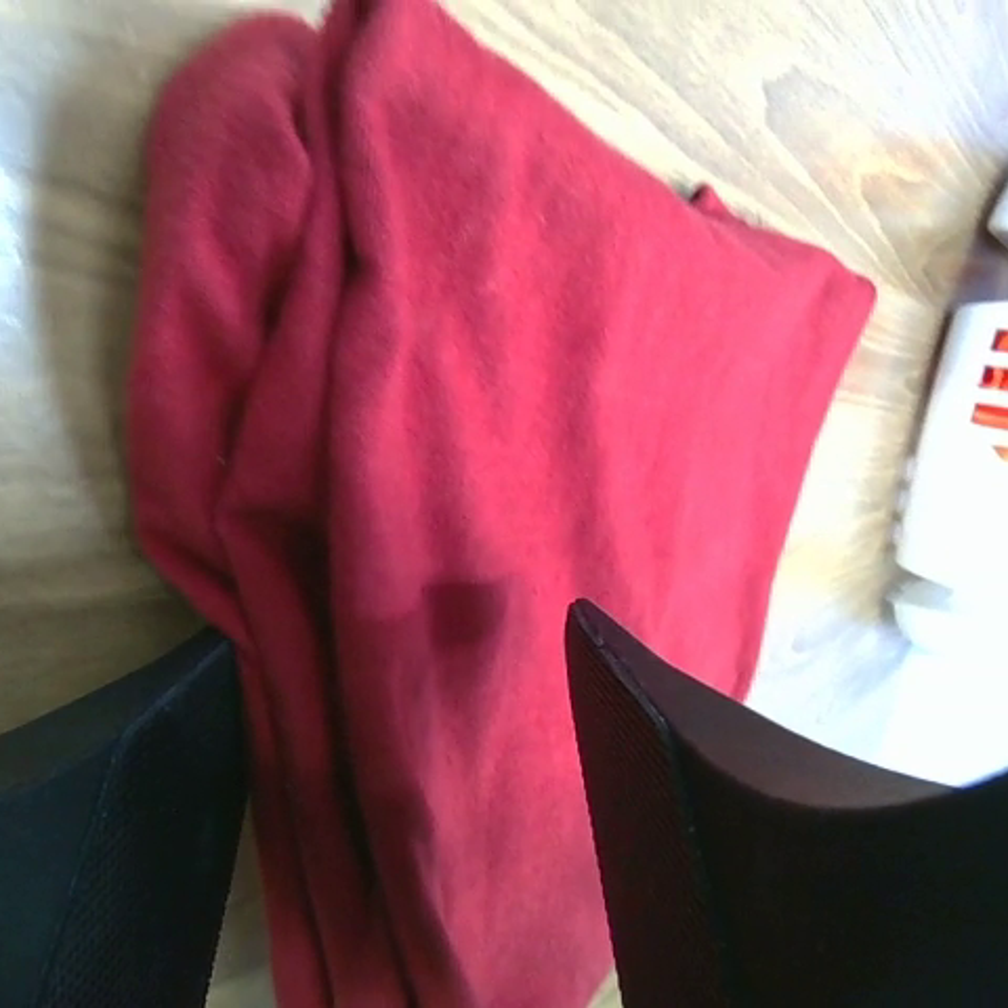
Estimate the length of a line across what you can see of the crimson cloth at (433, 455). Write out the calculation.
Real size: about 16.8 cm
Endpoints: (273, 958), (549, 96)
Size in the image = sqrt((549 - 273)^2 + (958 - 96)^2) = 905 px
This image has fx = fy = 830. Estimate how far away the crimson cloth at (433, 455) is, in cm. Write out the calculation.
Distance = focal length * real size / size in the image = 830 * 16.8 / 905 = 15.4 cm
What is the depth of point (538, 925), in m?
0.186
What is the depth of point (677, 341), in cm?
20.7
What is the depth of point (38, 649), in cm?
12.1
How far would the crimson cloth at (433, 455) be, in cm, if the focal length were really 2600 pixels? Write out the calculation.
Distance = focal length * real size / size in the image = 2600 * 16.8 / 905 = 48.3 cm
